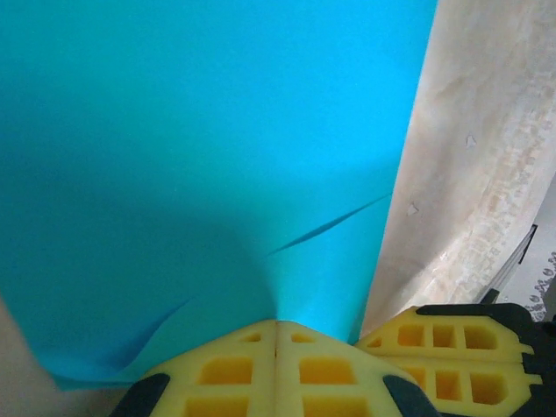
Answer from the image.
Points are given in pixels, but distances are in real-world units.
spatial distance the point at <124, 349> to the point at <230, 218>: 3.0 cm
farther from lens, the point at <124, 349> or the point at <385, 103>: the point at <385, 103>
viewer distance to the point at <25, 232>: 4.3 cm
